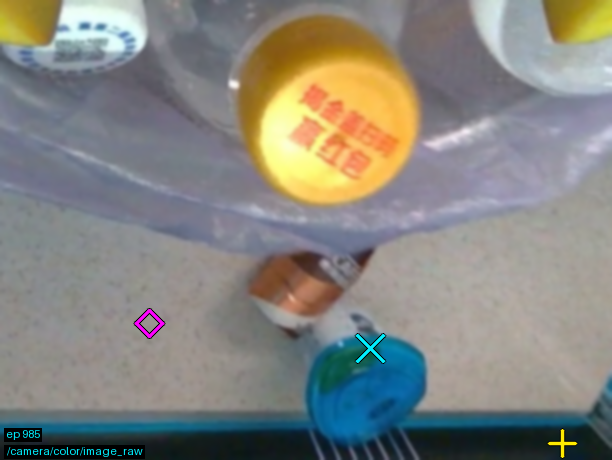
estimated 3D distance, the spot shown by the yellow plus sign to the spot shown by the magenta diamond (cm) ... 53.9
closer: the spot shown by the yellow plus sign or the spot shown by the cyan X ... spot shown by the cyan X
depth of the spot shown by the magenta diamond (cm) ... 51.9
